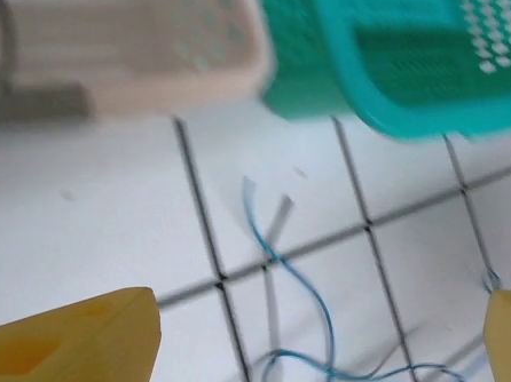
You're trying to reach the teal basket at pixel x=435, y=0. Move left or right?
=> Hmm, right.
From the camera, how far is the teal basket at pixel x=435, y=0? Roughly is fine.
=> It's roughly 37 cm from the lens.
